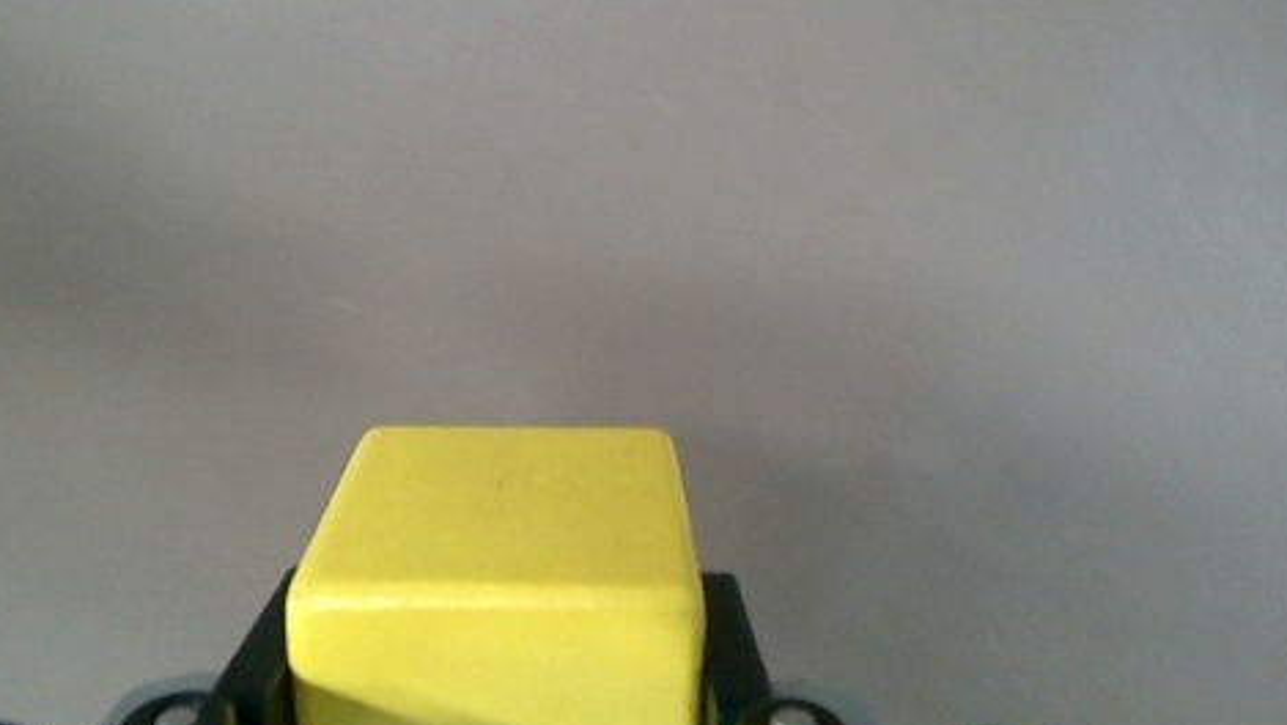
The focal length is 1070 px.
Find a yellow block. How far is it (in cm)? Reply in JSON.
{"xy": [492, 597], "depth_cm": 12.6}
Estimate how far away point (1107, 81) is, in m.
0.301
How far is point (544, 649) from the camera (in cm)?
12.6
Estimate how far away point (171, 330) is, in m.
0.329
